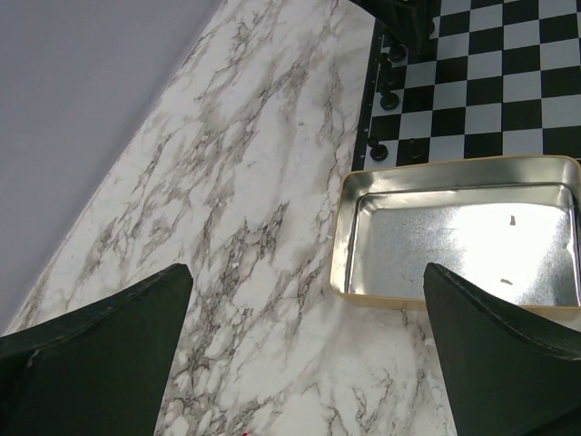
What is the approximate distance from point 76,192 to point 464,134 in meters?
0.553

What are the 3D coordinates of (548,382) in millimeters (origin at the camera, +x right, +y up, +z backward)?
(45, -29, -64)

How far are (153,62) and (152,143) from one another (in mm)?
141

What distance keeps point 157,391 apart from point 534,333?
0.105 meters

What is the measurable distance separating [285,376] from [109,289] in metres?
0.284

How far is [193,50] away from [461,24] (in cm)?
42.7

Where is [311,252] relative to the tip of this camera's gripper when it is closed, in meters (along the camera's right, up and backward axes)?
(0.017, -0.015, -0.255)

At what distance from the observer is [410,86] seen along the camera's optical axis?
1.327ft

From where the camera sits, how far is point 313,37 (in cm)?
53.3

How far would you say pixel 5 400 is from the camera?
0.216ft

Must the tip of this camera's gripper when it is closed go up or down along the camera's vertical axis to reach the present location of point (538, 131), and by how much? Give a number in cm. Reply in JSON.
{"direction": "up", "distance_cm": 9.6}

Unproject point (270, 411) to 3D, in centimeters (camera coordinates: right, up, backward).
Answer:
(-1.7, -17.7, -35.9)

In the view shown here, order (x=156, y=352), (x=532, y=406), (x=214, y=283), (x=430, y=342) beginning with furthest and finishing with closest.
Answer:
(x=214, y=283)
(x=430, y=342)
(x=156, y=352)
(x=532, y=406)

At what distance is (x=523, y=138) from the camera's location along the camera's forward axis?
0.328 m

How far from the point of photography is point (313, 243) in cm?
40.7

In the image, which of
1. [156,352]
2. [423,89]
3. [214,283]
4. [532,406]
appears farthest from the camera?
[214,283]

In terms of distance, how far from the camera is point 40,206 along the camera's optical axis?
1.938 feet

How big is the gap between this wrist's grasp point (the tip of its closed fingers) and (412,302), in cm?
19.4

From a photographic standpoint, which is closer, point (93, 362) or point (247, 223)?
point (93, 362)

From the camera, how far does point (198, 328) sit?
434 mm

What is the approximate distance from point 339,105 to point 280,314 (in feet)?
0.818

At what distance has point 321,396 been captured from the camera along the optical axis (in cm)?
34.2

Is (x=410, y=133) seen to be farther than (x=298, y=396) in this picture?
Yes

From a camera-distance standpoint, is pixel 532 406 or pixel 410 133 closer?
pixel 532 406

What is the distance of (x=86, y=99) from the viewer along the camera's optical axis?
0.590 m

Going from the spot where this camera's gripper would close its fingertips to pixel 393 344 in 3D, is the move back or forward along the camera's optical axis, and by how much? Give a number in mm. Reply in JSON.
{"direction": "forward", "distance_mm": 181}

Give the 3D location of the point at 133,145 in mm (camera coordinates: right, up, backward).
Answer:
(-239, 111, -627)
